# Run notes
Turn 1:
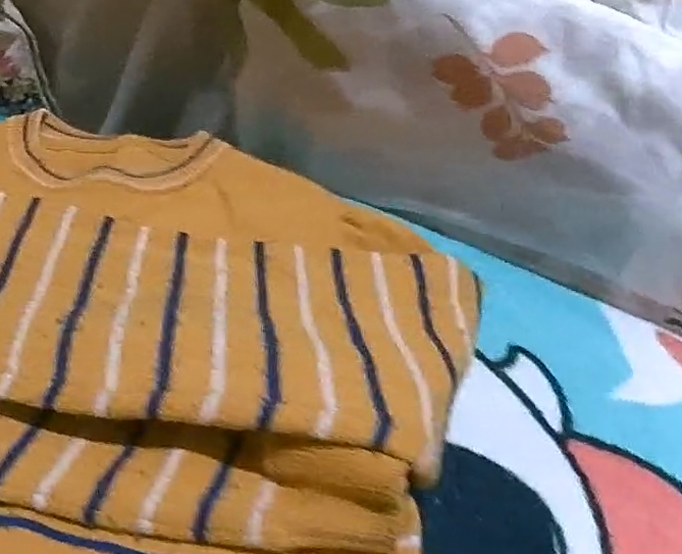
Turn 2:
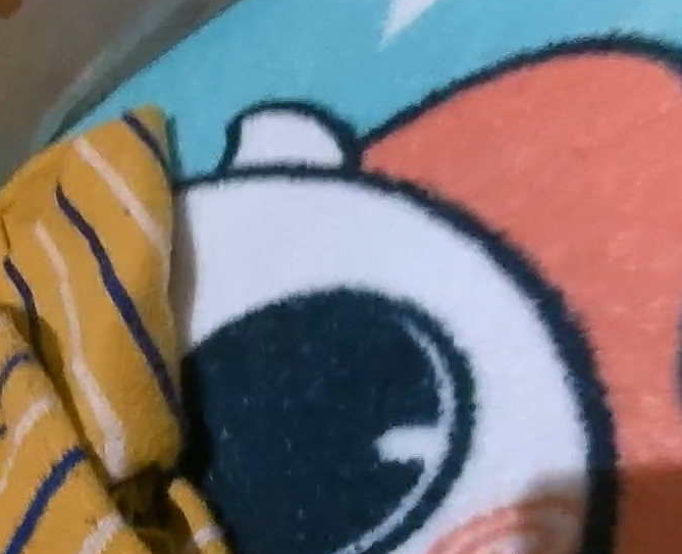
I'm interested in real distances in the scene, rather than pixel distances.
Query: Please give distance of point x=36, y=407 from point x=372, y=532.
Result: 9.6cm
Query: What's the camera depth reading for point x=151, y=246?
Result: 19.8cm
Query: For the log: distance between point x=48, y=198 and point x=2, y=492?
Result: 14.1cm
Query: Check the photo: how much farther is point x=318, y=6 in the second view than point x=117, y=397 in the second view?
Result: 8.4cm
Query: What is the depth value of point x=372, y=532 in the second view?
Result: 14.4cm
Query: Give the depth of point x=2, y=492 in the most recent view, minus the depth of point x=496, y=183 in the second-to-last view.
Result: -22.5cm
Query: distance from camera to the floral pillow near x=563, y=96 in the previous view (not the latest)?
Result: 32.9cm
